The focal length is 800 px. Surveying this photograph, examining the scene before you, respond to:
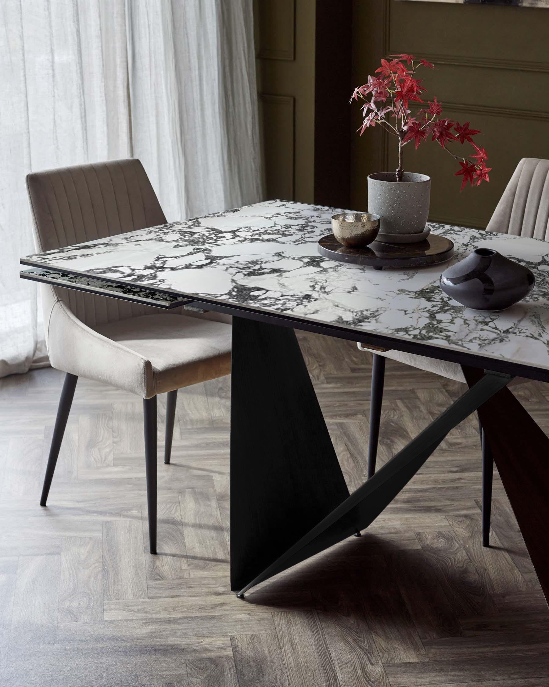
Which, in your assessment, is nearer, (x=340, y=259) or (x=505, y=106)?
(x=340, y=259)

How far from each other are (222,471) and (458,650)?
0.95 meters

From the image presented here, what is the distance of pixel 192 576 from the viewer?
1.95 meters

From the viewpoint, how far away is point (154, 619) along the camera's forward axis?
1796 mm

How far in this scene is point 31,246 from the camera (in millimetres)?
3053

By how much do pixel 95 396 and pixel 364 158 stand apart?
1.85 metres

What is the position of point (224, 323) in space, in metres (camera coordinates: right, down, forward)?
(-0.15, -0.06, 2.33)

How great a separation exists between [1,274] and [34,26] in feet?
2.96

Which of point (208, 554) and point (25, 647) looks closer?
point (25, 647)

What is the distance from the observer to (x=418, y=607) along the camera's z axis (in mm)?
1843

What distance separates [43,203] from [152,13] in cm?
146

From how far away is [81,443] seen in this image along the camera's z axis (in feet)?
8.50

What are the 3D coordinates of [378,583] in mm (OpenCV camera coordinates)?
(251, 578, 1931)

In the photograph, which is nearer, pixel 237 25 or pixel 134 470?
pixel 134 470

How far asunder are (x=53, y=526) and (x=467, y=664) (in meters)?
1.12

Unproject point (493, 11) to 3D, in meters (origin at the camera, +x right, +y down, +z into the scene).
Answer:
(0.91, -1.38, 3.33)

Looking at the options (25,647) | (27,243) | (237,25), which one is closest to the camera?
(25,647)

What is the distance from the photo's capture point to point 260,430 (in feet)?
6.15

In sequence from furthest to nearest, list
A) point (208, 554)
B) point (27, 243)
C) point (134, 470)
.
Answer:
1. point (27, 243)
2. point (134, 470)
3. point (208, 554)

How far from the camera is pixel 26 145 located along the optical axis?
116 inches

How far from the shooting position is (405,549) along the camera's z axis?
205cm

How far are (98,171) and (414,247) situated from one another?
1.03 m

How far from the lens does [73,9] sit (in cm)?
294
